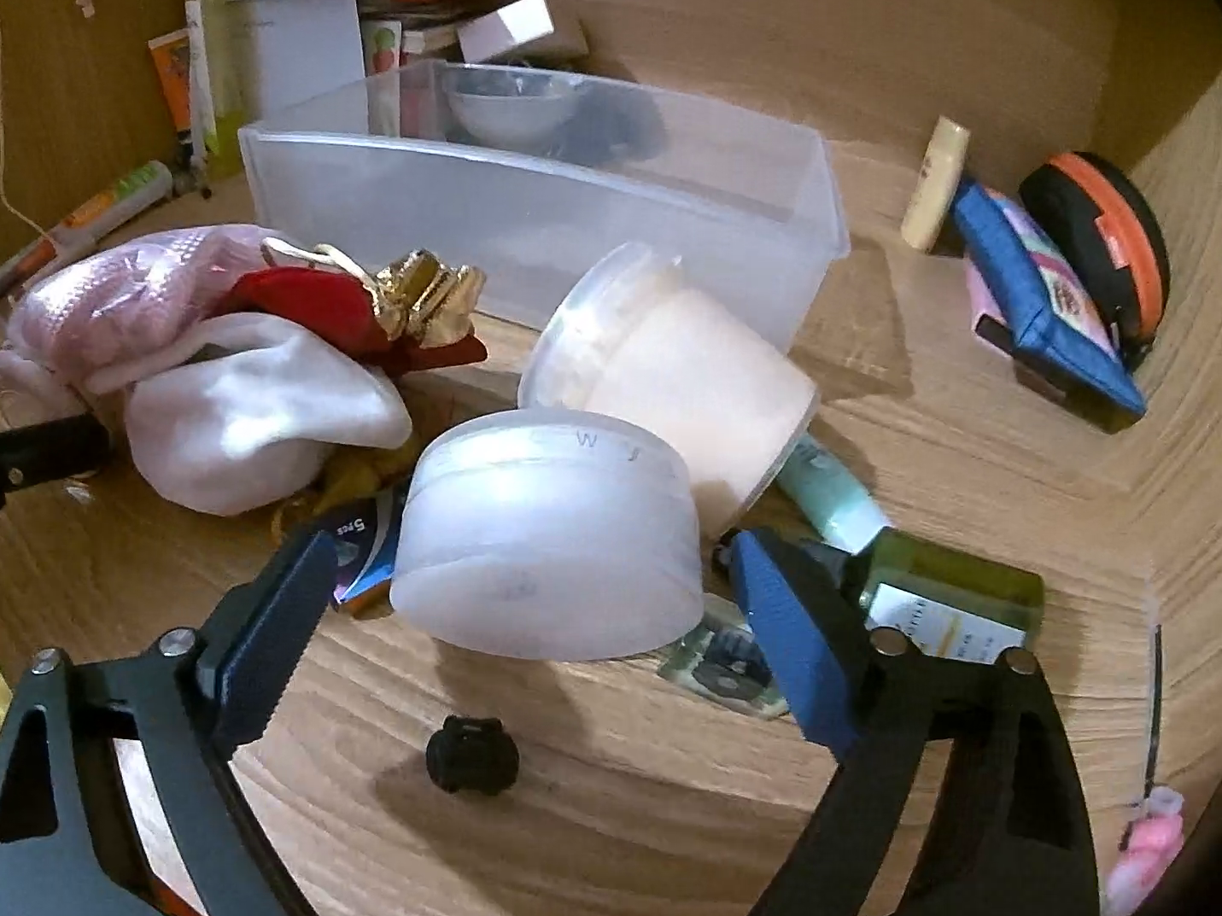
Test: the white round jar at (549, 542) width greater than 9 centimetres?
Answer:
no
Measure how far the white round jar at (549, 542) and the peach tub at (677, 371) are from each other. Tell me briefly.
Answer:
5.8 centimetres
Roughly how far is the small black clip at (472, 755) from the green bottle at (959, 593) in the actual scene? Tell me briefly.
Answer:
About 11.6 centimetres, straight-line.
